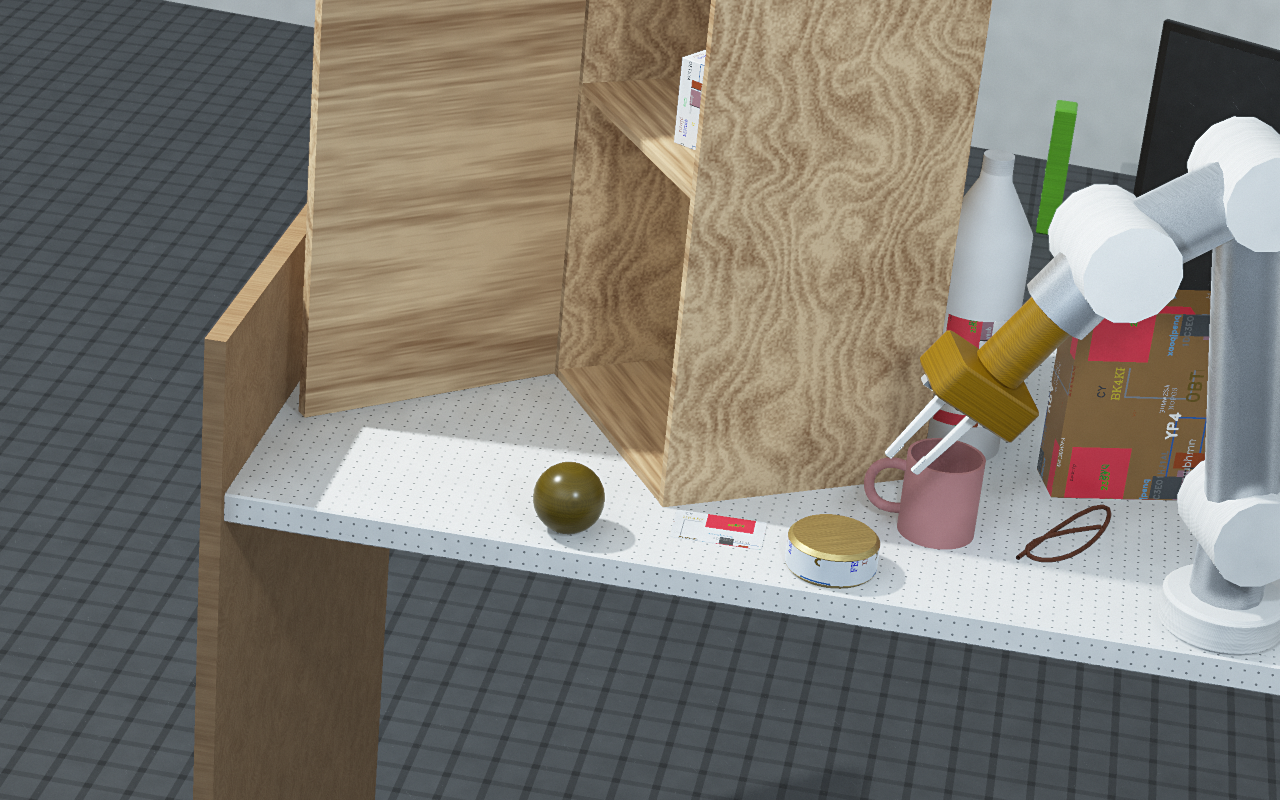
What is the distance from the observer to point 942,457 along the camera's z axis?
2.758 meters

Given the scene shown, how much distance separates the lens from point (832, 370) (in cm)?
275.1

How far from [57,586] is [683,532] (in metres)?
1.889

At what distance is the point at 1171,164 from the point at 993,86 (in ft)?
10.985

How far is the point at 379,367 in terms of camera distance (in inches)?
112.68

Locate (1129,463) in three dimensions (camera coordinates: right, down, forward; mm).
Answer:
(476, 62, 2828)

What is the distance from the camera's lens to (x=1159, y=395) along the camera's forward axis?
279.8cm

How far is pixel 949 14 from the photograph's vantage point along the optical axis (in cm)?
262.3

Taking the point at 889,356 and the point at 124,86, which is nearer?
the point at 889,356

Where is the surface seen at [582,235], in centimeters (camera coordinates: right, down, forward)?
(-5.8, -16.5, 291.4)

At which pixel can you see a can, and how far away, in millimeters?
(832, 551), 2626 millimeters

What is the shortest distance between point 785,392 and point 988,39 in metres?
3.651

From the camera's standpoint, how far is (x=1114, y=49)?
20.314ft

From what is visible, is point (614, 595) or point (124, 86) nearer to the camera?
point (614, 595)

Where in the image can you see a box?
(1129, 406)

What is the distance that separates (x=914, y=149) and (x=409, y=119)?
48.0cm

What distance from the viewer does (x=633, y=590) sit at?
449.4 centimetres

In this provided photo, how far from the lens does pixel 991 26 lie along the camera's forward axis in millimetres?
6244

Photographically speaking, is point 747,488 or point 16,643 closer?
point 747,488
